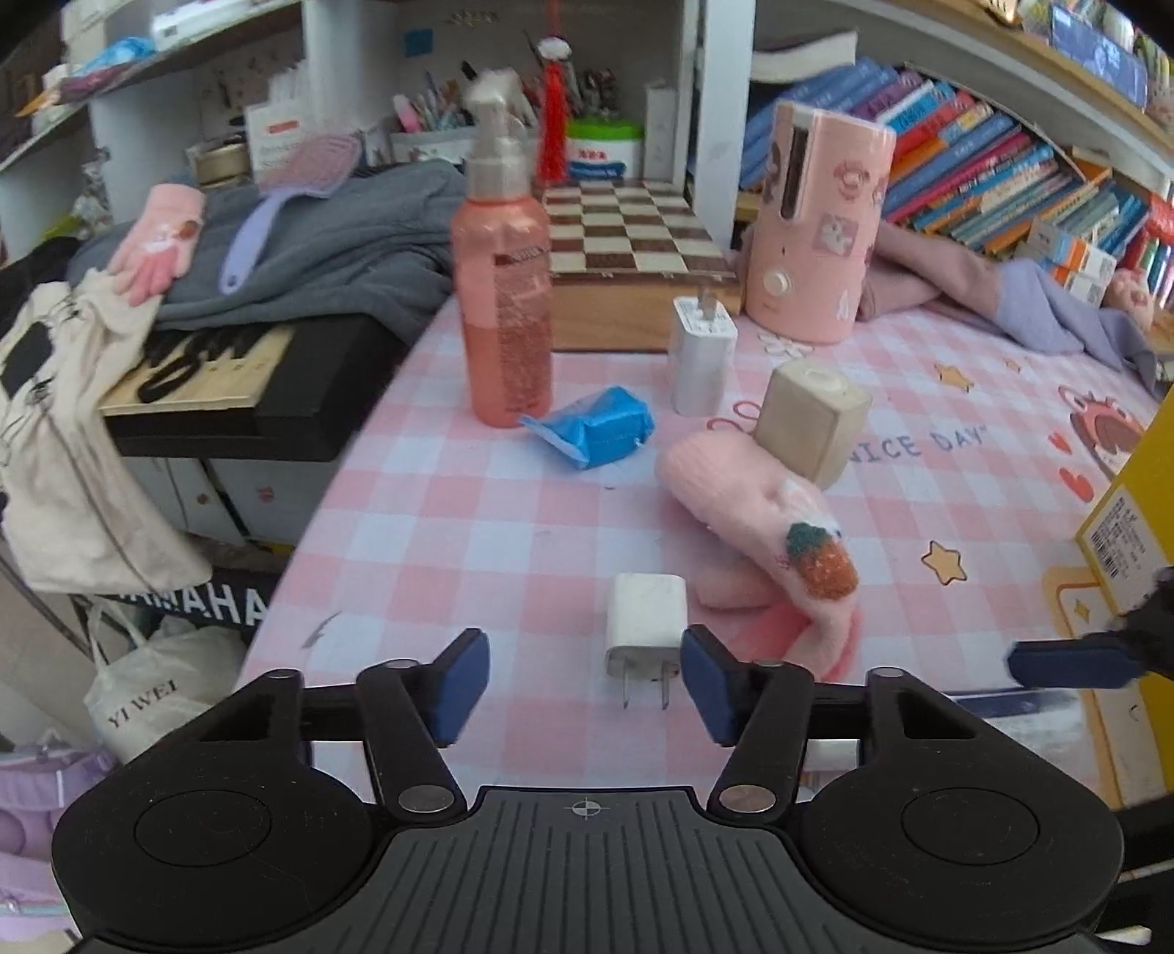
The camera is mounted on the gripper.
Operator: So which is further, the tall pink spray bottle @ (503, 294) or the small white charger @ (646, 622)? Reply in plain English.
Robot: Of the two, the tall pink spray bottle @ (503, 294) and the small white charger @ (646, 622), the farther is the tall pink spray bottle.
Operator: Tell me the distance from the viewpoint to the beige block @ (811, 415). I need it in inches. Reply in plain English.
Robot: The beige block @ (811, 415) is at a depth of 8.7 inches.
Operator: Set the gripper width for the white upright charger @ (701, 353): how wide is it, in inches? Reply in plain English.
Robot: A grasp on the white upright charger @ (701, 353) requires a jaw opening of about 1.3 inches.
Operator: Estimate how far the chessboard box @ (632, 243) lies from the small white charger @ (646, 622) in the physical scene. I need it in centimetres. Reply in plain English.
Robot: A straight line from the small white charger @ (646, 622) to the chessboard box @ (632, 243) would be 27.2 centimetres long.
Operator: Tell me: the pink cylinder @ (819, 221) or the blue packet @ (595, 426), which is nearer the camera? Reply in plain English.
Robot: Of the pink cylinder @ (819, 221) and the blue packet @ (595, 426), the one in front from the camera's view is the blue packet.
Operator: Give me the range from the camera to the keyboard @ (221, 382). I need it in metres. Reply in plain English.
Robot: The depth of the keyboard @ (221, 382) is 0.285 metres.
